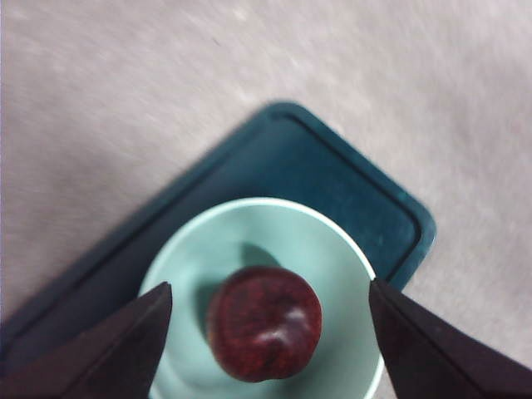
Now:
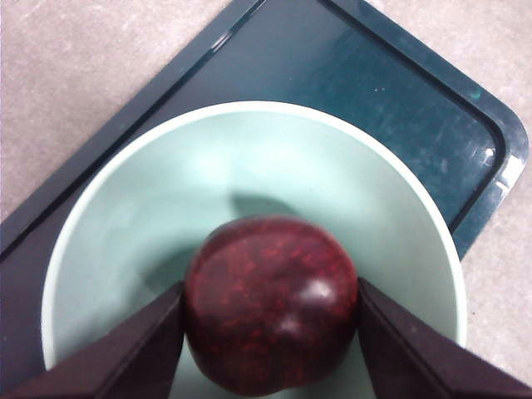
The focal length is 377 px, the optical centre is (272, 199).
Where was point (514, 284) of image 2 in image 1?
hidden
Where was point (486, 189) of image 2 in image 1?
[408, 258]
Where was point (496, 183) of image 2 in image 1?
[414, 255]
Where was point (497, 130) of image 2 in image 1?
[415, 220]
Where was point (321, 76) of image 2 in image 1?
[301, 175]
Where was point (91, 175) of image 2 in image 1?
[139, 234]
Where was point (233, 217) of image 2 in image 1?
[238, 268]
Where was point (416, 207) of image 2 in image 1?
[357, 266]
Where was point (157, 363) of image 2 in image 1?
on the gripper
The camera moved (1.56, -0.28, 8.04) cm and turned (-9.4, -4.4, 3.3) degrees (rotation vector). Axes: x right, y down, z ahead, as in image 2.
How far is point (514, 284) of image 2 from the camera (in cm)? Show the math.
Match in image 1: hidden, so can't triangulate
Depth by eye: about 17.3 cm
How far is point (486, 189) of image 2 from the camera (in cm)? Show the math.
Match in image 1: (408, 258)
Lens distortion: small
With the camera's turn undone = (408, 258) rotated by (9.4, 4.4, -3.3) degrees = (442, 188)
Parallax in x = 442 - 486 = -44 px
Pixels from centre = 442 - 272 = 170 px
Depth = (focal length * move right - pixels from centre * move ahead) / parallax = (377 * 1.56 - 170 * 8.04) / (-44) = (588.12 - 1366.8) / (-44) = -778.68 / (-44) = 17.7 cm
